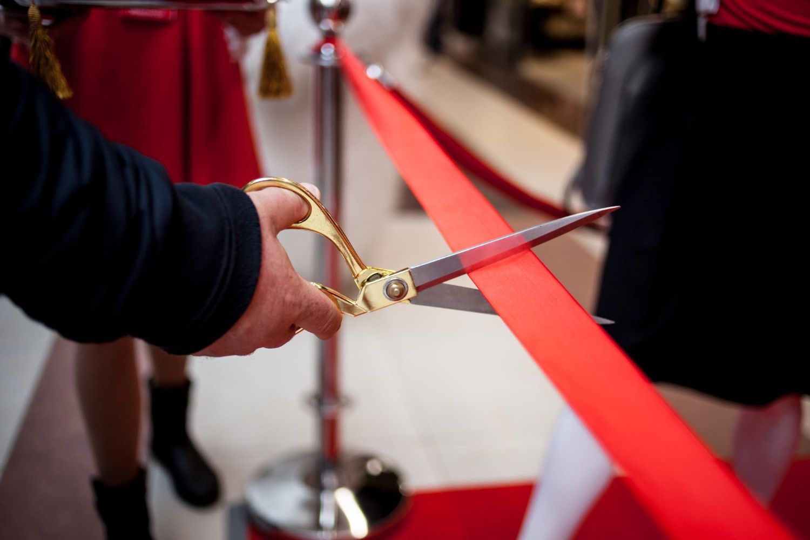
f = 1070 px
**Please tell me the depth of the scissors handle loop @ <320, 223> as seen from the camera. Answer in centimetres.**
Close to 62.4 cm.

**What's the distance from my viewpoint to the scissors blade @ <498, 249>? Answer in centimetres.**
Estimated at 61.6 cm.

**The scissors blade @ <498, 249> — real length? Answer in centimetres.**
I'd put the scissors blade @ <498, 249> at 12.5 cm.

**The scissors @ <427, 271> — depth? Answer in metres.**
Its depth is about 0.617 m.

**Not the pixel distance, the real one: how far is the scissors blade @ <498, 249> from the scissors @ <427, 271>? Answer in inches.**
approx 1.7 in

